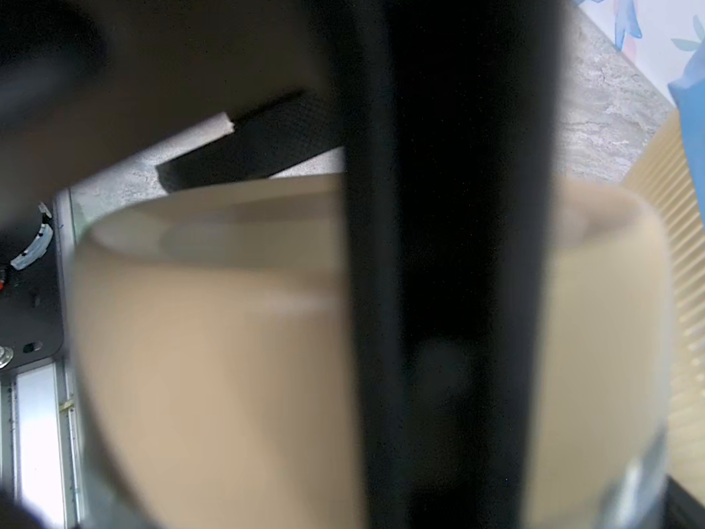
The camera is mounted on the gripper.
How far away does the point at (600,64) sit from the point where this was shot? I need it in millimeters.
around 586 mm

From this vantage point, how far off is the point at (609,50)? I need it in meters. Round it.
around 0.61 m

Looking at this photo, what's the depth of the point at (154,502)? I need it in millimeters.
around 47 mm

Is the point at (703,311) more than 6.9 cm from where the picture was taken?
yes

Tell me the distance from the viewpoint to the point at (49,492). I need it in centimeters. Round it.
around 30 cm

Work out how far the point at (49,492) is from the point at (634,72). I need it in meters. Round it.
around 0.77 m

